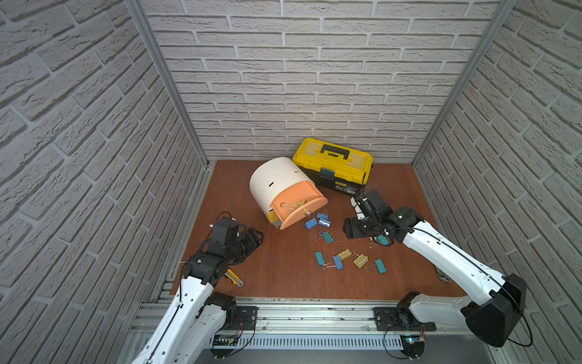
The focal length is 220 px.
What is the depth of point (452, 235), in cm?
97.2
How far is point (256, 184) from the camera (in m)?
0.92
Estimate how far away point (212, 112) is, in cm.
102.6
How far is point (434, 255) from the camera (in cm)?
47.7
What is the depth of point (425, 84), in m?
0.93
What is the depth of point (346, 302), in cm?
82.0
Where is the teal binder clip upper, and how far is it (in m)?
(327, 237), 0.942 m
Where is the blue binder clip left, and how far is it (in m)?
(312, 222), 0.982 m
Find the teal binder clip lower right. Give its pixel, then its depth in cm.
(378, 265), 87.0 cm
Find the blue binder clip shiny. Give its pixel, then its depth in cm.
(325, 223), 98.0 cm
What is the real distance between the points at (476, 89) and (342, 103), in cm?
50.9
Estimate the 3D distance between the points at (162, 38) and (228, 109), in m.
0.34
